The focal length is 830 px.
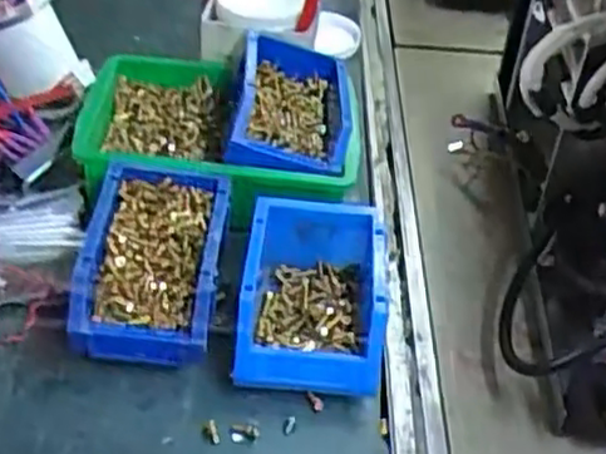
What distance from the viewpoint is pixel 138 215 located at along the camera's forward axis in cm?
68.0

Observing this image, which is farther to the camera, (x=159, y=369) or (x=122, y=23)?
(x=122, y=23)

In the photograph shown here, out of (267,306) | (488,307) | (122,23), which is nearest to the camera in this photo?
(267,306)

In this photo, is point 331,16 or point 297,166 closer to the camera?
point 297,166

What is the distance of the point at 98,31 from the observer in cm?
100.2

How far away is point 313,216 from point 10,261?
0.837ft

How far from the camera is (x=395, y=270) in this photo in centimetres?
77.7

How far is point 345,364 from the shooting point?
610 mm

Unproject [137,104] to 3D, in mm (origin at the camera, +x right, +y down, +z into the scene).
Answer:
(-161, -119, 818)

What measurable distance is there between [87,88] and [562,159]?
1.508ft

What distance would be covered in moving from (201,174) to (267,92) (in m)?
0.139

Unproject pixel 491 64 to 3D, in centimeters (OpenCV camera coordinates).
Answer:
(25.2, -21.8, 111.1)

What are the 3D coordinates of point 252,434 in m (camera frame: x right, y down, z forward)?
(-0.036, 0.150, 0.604)

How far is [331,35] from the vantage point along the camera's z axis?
41.45 inches

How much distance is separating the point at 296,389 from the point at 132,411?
0.392ft

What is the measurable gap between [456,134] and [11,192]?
1.511 ft

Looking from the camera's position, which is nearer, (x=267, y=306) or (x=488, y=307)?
(x=267, y=306)

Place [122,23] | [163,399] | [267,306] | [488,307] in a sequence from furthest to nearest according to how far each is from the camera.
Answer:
1. [122,23]
2. [488,307]
3. [267,306]
4. [163,399]

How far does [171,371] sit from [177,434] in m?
0.048

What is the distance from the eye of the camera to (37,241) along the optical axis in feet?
2.340

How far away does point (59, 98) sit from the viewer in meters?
0.831

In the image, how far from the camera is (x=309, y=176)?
2.376 feet

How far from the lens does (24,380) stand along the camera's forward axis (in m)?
0.619
